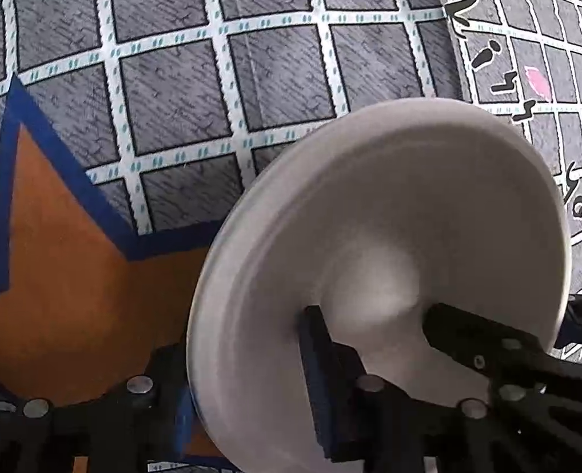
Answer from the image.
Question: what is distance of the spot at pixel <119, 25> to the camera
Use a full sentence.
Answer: Measured from the camera, the spot at pixel <119, 25> is 30.0 centimeters away.

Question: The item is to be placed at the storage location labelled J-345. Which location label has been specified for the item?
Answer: J-345

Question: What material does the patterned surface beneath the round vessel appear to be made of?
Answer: It appears to be made of printed woven fabric.

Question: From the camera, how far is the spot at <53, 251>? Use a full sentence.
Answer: The camera is separated from the spot at <53, 251> by 32.5 centimeters.

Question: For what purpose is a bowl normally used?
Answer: Holding or serving food.

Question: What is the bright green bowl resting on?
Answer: The bowl is white, not green; it rests on patterned fabric.

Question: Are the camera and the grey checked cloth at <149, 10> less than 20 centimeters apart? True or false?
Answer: False

